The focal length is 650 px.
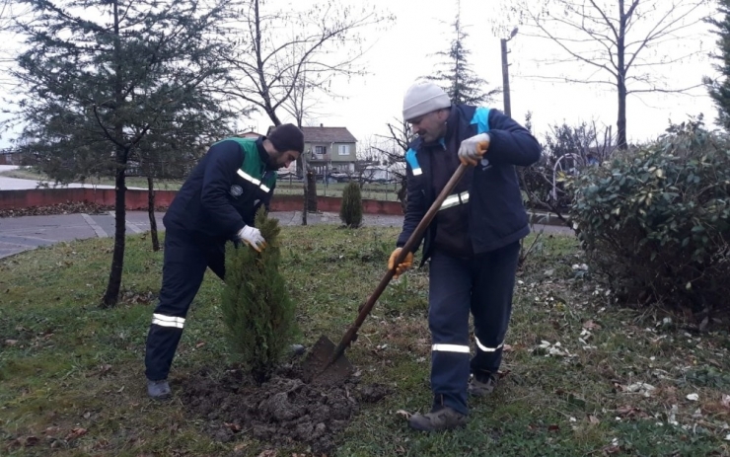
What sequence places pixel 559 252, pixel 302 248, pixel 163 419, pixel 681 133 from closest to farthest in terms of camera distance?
pixel 163 419, pixel 681 133, pixel 559 252, pixel 302 248

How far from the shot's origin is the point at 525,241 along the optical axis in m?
9.40

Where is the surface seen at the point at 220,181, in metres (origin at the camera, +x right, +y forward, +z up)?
(-0.92, 4.12, 0.30)

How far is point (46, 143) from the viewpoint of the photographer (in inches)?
235

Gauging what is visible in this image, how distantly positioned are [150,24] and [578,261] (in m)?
5.07

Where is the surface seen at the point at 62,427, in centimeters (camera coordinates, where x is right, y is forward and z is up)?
(-178, 382, -118)

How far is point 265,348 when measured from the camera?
13.5ft

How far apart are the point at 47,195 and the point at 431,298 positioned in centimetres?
2105

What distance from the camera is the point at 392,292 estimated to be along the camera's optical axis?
645 centimetres

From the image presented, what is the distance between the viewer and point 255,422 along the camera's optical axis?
12.2ft

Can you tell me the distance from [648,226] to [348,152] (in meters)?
57.5

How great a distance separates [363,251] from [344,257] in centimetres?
35

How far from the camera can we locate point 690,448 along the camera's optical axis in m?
3.28

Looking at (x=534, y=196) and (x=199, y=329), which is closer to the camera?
(x=199, y=329)

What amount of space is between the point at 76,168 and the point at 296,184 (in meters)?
25.2

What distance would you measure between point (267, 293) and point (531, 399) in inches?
69.2

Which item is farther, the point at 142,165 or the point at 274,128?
the point at 142,165

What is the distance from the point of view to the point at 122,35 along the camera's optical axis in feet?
20.1

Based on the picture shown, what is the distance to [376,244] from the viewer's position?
9.23 meters

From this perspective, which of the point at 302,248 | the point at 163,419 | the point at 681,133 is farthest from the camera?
the point at 302,248

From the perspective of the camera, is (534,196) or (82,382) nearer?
(82,382)

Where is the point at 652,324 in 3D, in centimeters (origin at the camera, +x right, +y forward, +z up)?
(235, 529, -78)

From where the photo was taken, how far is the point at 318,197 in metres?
25.6
